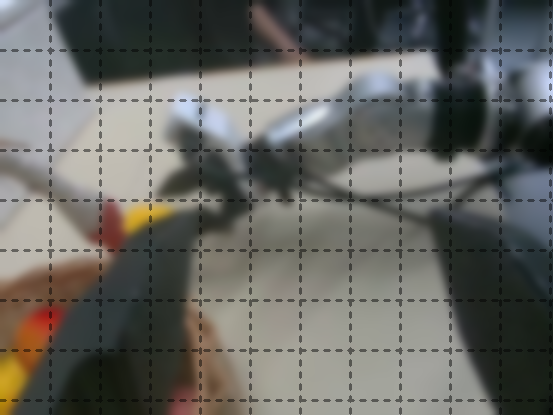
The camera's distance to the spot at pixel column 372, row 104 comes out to 302 millimetres.
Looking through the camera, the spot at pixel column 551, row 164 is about 309 millimetres away.
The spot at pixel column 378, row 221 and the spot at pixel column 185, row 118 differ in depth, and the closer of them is the spot at pixel column 185, row 118.
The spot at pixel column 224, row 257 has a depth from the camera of 396 millimetres.
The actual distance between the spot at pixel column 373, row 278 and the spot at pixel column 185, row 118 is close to 200 millimetres.
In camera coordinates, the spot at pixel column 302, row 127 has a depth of 327 millimetres.
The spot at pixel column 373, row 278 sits 355 millimetres from the camera.
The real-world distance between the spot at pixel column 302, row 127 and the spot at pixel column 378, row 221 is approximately 126 millimetres.
